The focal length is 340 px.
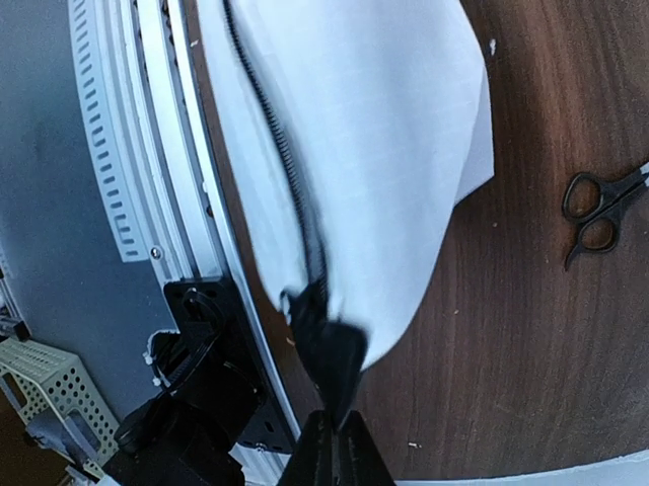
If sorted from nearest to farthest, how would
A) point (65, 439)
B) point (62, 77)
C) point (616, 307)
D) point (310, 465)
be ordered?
point (310, 465) → point (616, 307) → point (62, 77) → point (65, 439)

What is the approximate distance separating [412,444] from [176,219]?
10.91 inches

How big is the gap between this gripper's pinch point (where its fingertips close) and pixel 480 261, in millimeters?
142

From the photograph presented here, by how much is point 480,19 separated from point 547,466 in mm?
377

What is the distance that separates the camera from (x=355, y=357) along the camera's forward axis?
2.84 inches

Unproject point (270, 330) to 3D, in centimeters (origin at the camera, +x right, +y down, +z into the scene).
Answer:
(-4.6, 6.9, 25.7)

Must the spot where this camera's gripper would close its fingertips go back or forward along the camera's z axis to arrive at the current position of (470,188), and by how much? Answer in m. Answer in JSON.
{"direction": "forward", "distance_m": 0.084}

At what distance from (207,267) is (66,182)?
18.2 cm

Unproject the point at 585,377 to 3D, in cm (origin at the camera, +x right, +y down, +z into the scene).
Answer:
(19.7, 10.5, 19.9)

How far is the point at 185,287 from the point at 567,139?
0.286 meters

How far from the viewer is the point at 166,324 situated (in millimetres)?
286

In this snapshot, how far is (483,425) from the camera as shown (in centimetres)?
23.8

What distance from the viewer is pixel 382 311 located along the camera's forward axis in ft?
0.232

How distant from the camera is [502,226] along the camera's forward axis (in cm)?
18.4

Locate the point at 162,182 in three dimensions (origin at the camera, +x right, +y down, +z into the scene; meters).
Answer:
(-0.125, -0.044, 0.236)

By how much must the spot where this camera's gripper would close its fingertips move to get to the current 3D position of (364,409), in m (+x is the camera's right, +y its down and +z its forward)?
(0.028, 0.086, 0.170)

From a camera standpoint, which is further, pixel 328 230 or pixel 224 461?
pixel 224 461

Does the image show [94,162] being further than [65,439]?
No

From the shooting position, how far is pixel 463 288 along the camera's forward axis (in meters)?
0.203

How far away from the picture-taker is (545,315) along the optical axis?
7.61 inches

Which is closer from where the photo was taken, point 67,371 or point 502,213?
point 502,213

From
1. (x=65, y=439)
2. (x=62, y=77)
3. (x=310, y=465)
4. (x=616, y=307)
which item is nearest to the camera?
(x=310, y=465)

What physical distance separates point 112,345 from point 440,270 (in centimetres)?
36.1

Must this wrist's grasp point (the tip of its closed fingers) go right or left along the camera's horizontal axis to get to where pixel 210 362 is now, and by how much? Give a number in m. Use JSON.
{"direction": "left", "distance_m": 0.098}

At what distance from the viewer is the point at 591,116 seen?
0.146 metres

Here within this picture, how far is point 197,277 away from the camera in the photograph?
0.854 ft

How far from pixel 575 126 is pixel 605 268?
0.093 m
